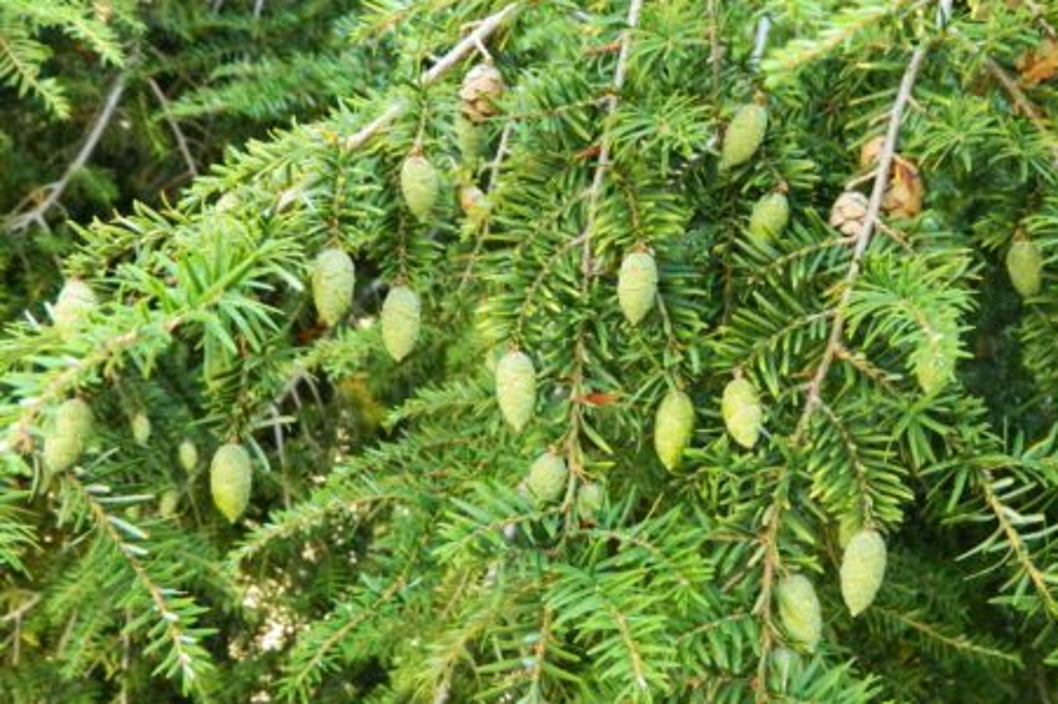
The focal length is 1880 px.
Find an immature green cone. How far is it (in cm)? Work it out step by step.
Location: (862, 569)
Endpoints: (855, 613), (869, 529)
Span in the image = sqrt((869 - 855)^2 + (613 - 529)^2) = 85 px
Real span: about 2.1 cm
Depth = focal length * real span / span in the image = 1880 * 2.1 / 85 = 46.4 cm
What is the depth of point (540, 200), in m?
0.511
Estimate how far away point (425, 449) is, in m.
0.639
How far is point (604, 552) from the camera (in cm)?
48.5
